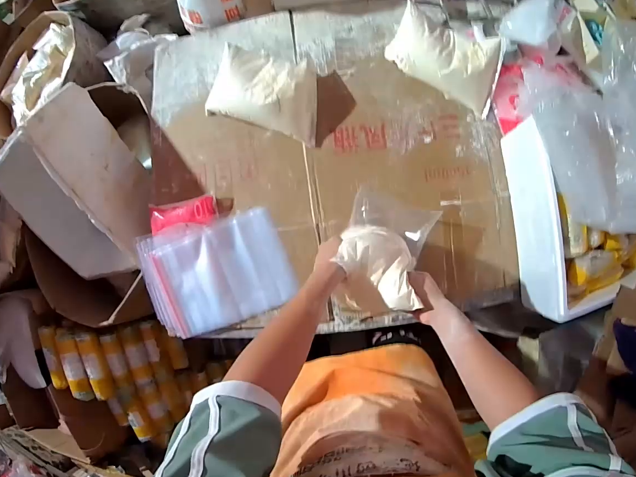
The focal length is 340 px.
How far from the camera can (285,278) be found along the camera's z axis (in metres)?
0.805

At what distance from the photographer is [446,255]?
2.565 ft

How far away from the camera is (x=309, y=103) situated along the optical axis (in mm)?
784

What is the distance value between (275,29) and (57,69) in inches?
46.68

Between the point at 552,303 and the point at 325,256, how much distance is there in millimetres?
510

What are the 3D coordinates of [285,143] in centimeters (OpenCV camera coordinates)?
(-8.2, -23.6, 82.0)

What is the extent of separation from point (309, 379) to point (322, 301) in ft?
0.724

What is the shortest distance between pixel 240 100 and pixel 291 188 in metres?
0.253

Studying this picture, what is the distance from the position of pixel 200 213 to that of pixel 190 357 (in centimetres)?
70.1

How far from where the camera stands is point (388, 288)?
1.791 feet

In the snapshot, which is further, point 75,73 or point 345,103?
point 75,73

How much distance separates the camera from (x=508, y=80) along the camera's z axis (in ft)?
2.376

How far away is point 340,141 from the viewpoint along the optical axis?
2.671 feet

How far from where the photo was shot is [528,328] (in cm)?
79.4

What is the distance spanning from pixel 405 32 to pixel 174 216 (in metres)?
0.760

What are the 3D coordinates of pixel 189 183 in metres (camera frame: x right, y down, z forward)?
(-0.344, -0.138, 0.855)

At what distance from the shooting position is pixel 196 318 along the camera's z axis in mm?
827

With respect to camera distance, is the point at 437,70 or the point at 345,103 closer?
the point at 437,70

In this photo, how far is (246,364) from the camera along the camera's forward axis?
1.265ft

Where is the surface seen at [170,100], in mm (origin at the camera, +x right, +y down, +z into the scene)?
(-435, -385, 858)

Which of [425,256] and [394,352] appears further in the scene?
[425,256]
